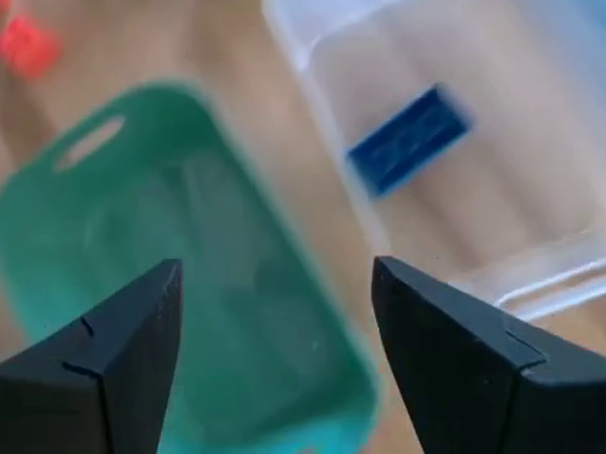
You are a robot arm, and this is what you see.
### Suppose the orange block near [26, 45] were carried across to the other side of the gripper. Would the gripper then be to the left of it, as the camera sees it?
yes

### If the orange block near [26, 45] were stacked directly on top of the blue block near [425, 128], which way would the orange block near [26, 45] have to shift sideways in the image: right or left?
right

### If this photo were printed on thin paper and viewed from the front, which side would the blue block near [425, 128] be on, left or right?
right

